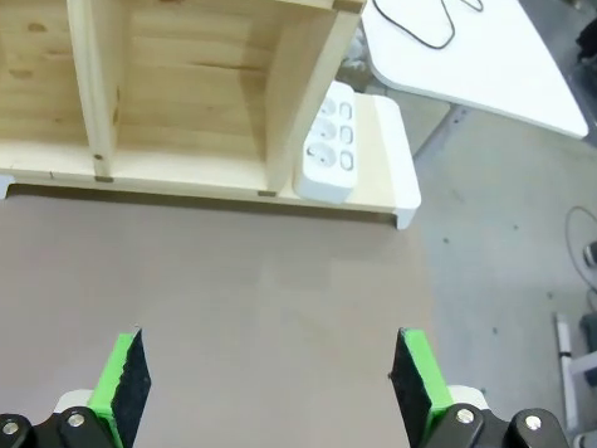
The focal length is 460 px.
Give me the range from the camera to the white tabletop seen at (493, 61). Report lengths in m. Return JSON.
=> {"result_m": 0.960}
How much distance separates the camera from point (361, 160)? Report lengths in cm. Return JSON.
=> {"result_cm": 61.1}
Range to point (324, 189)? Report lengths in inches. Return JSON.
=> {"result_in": 21.2}
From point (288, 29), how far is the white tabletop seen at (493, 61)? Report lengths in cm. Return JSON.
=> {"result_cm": 69.5}
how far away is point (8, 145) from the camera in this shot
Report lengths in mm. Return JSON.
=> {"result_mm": 458}
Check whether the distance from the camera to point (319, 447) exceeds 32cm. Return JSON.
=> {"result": true}
